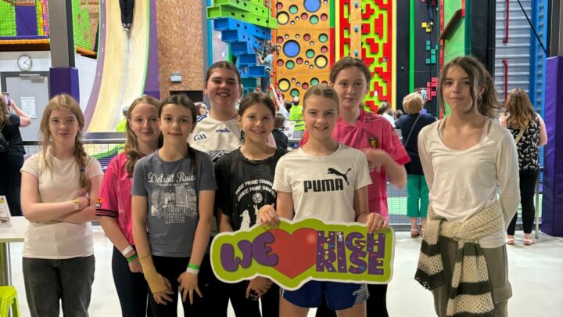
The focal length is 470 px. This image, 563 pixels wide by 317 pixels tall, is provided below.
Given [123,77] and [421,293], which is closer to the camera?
[421,293]

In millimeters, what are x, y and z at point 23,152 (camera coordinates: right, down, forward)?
(-2488, -60, 4508)

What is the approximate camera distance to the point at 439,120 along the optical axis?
6.49 feet

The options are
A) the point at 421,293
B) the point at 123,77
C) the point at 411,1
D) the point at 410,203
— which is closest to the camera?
the point at 421,293

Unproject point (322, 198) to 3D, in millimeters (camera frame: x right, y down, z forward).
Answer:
(149, 145, 1702)

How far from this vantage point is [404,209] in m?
5.77

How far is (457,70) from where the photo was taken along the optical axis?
1827 mm

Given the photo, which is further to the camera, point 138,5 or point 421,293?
point 138,5

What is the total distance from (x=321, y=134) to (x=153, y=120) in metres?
0.74

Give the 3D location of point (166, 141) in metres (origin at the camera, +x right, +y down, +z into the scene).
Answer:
(-0.44, -0.07, 1.81)

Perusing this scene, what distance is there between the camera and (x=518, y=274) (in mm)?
3701

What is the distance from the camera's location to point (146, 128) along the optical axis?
6.40 feet

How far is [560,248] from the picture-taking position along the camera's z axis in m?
4.37

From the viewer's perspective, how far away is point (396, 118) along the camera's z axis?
31.4 feet

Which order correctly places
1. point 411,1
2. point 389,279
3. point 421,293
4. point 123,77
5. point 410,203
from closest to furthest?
point 389,279 → point 421,293 → point 410,203 → point 123,77 → point 411,1

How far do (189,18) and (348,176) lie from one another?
822cm

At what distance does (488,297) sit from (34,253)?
6.27ft

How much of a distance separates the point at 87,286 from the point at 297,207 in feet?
3.72

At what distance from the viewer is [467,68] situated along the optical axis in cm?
181

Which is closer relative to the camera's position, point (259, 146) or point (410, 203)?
point (259, 146)

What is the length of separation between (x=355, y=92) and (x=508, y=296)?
102 cm

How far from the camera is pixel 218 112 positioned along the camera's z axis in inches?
81.4

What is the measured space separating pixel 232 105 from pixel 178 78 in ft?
24.0
